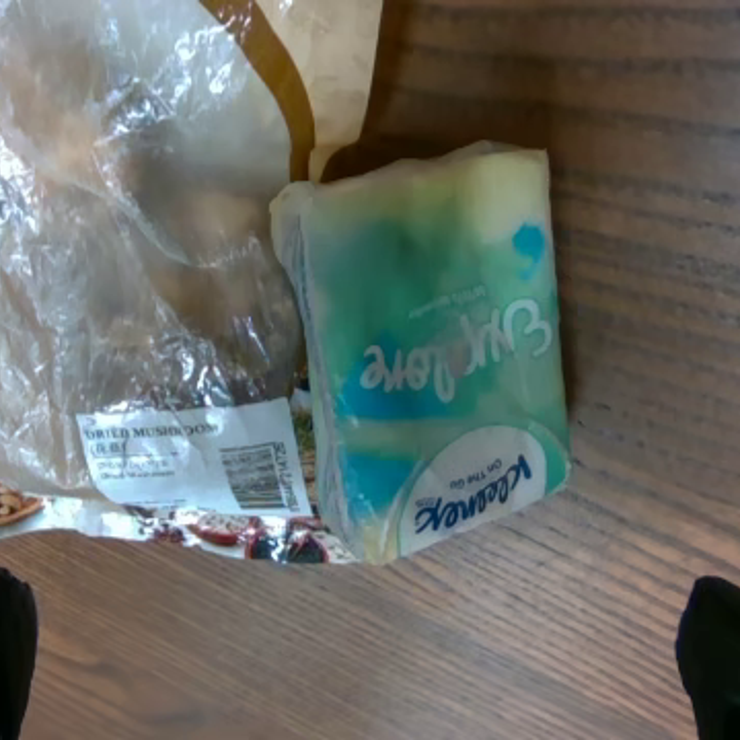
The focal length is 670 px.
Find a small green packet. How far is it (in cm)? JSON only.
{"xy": [414, 245], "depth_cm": 11.7}
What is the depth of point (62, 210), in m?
0.13
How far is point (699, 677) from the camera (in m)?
0.09
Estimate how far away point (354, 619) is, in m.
0.20
